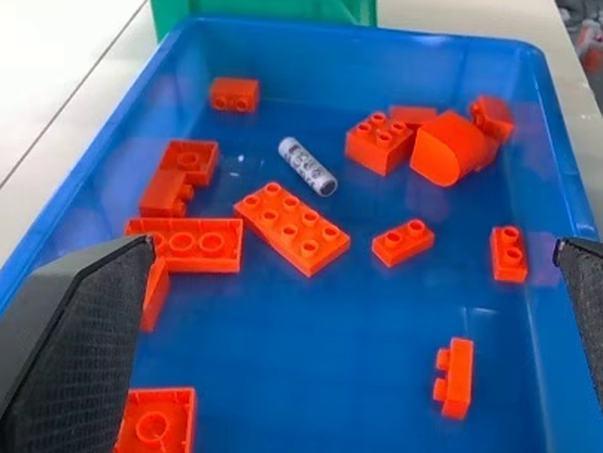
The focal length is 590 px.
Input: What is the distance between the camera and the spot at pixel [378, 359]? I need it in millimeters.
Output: Somewhere near 258 mm.
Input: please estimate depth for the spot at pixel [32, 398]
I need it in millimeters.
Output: About 60 mm from the camera.
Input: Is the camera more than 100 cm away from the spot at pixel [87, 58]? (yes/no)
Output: No
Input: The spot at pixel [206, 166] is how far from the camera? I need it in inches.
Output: It's roughly 13.4 in from the lens.
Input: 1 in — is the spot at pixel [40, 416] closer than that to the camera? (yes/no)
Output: No
